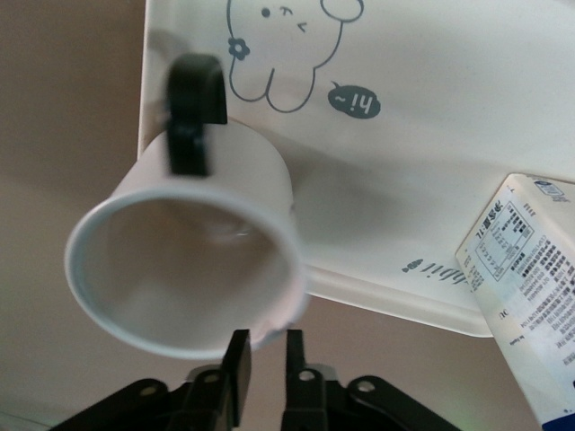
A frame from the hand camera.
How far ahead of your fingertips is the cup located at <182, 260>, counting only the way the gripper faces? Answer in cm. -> about 3.8 cm
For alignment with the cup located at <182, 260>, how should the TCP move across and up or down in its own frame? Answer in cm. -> left 5.1 cm; up 3.5 cm
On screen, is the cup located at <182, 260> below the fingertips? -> no
